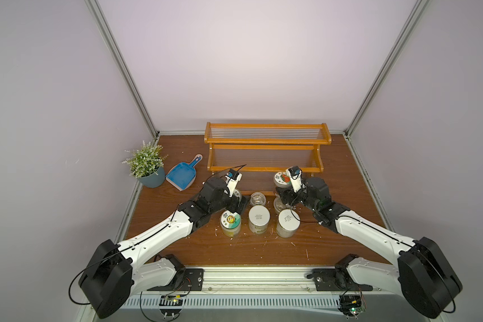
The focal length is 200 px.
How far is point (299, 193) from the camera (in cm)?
74.8
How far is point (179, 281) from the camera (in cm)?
67.3
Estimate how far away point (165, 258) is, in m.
0.655
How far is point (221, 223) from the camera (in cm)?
79.9
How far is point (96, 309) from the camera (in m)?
0.406
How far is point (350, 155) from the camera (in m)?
1.148
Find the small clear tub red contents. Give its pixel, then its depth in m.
(257, 198), 0.894 m
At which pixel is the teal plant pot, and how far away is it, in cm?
(155, 180), 91.5 cm
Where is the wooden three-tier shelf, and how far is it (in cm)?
(254, 149), 97.4 cm
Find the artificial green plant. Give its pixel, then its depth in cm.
(145, 161), 89.0 cm
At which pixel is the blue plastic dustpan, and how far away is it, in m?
(182, 175), 1.048 m
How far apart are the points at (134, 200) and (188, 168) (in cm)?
29.7
